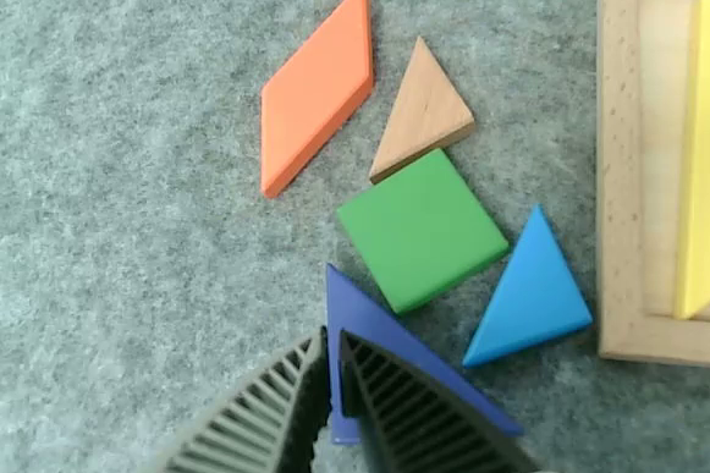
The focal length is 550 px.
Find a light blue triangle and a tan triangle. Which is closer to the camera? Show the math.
Light blue triangle: pixel (530, 293), depth ≈ 13.7 cm
Tan triangle: pixel (419, 114), depth ≈ 16.2 cm
Compare the depths: 13.7 < 16.2
Closer: light blue triangle
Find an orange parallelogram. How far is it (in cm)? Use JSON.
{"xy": [315, 88], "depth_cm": 17.2}
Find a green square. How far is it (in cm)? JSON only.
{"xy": [419, 230], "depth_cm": 14.9}
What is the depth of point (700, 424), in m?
0.139
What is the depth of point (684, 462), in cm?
13.7
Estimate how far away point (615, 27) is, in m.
0.154
